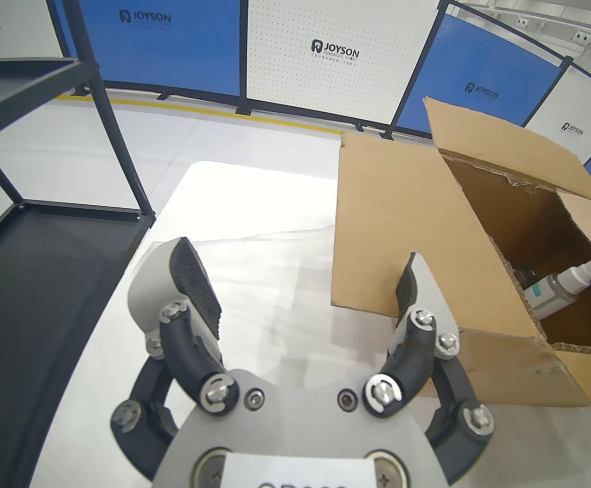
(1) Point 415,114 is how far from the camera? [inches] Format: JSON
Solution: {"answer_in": 85.6}
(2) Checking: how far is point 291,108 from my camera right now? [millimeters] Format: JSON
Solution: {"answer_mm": 2108}
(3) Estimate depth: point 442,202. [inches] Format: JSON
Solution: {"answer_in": 7.2}
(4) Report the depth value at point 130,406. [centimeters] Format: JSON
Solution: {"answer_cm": 6.6}
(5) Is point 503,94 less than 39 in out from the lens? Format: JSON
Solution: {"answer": false}
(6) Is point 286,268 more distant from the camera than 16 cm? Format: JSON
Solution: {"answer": true}
